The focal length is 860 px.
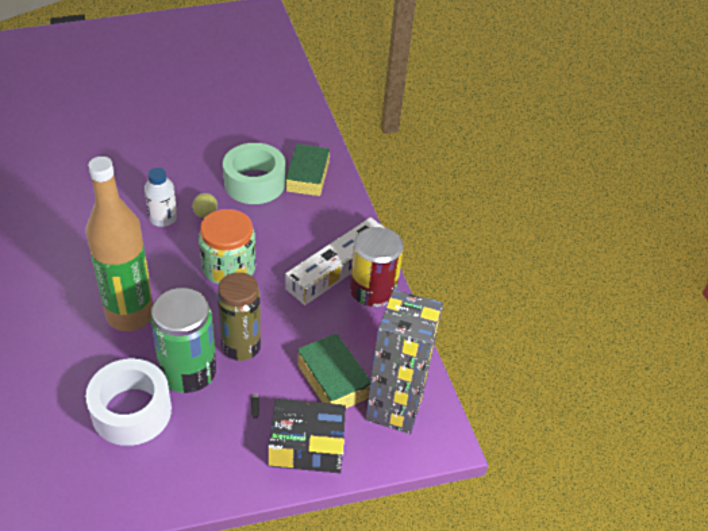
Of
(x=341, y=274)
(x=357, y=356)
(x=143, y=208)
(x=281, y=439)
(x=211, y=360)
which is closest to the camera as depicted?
(x=281, y=439)

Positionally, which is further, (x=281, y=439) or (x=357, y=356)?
(x=357, y=356)

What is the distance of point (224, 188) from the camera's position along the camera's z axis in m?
1.527

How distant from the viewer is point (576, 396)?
240.5 centimetres

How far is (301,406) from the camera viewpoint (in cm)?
116.4

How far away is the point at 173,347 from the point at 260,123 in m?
0.646

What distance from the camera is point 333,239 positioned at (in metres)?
1.456

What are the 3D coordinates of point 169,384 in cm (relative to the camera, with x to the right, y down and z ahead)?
(-26.3, 17.0, 121.4)

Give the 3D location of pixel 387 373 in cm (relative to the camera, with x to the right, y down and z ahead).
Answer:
(4.2, 14.0, 112.4)

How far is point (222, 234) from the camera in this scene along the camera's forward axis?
4.317 feet

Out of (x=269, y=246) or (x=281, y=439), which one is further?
(x=269, y=246)

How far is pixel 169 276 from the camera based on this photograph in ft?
4.517

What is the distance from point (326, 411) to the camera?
1.161 m

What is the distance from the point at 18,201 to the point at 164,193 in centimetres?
28.5

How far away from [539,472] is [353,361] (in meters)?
1.170

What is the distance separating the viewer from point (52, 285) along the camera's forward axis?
1346mm

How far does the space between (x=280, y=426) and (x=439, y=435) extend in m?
0.227
